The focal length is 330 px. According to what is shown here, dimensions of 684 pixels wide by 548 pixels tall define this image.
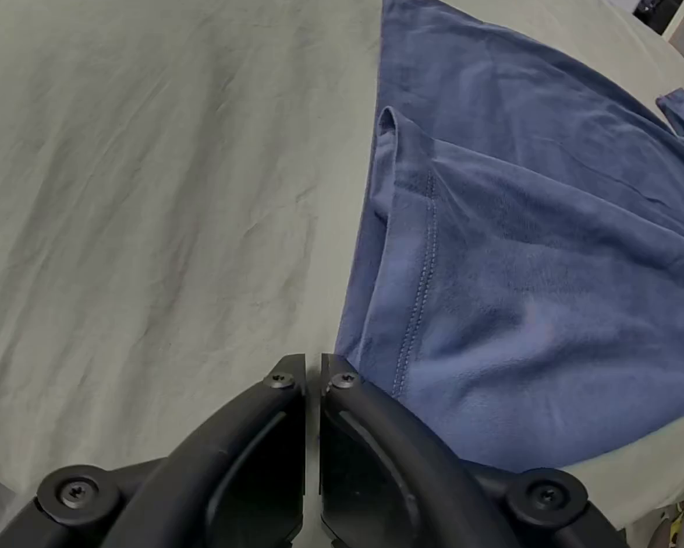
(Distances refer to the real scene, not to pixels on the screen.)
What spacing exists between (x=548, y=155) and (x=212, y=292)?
21.9 cm

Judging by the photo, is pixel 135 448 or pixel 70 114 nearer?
pixel 135 448

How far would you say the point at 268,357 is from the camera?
0.415 ft

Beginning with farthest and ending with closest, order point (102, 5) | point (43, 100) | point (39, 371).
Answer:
point (102, 5) > point (43, 100) > point (39, 371)

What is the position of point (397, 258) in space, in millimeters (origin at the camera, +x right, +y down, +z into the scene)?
(25, -6, 145)

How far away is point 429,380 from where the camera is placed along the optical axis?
134mm

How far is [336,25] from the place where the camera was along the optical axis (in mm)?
203

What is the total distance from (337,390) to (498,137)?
7.07 inches

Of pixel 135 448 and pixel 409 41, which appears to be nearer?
pixel 135 448

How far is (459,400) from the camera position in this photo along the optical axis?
0.438ft

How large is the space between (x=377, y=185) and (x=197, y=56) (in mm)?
150

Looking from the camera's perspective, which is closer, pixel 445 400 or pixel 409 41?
pixel 445 400

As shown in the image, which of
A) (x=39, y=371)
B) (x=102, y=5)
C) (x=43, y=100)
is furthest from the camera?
(x=102, y=5)

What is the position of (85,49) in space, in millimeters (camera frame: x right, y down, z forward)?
(-196, -163, 159)

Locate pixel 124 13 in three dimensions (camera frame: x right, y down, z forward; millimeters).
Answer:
(-188, -218, 180)

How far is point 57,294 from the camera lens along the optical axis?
11.3 cm

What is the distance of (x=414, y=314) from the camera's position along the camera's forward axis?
13.9 cm

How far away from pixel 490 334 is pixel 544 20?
446 mm

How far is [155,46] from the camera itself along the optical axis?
6.65 inches

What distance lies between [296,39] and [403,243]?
0.543 feet

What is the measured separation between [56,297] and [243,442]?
0.381ft

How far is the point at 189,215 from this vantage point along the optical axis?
5.38 inches

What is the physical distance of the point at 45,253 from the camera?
116 millimetres
